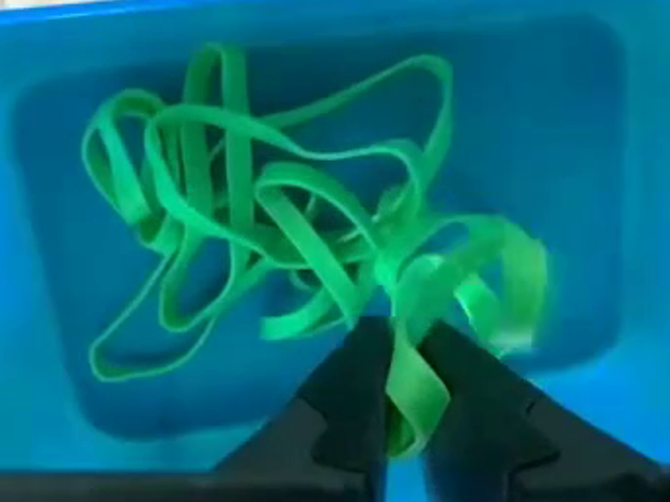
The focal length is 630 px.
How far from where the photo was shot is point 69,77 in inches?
6.21

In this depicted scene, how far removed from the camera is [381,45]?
16.4 cm

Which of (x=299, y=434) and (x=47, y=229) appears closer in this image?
(x=299, y=434)

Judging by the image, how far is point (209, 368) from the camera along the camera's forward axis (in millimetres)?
186

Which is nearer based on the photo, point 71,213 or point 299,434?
point 299,434

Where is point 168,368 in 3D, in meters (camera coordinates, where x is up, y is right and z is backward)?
(-0.034, -0.048, -0.185)

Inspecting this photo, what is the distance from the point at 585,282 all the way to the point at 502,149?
50 millimetres

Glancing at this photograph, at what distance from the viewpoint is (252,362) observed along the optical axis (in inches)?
7.36

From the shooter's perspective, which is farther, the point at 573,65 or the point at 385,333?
the point at 573,65

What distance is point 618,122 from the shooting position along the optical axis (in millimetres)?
177

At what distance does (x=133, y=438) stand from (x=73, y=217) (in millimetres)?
69

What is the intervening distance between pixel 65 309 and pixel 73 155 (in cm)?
4.3

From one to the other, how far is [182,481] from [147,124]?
0.131 metres

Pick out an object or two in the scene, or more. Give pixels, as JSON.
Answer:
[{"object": "green band", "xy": [407, 374]}]

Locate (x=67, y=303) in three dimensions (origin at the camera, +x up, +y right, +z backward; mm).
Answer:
(-14, -74, -176)

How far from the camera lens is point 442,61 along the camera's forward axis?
16.7 centimetres

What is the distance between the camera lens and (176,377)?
18.6 cm

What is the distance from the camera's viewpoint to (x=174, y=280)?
0.170m
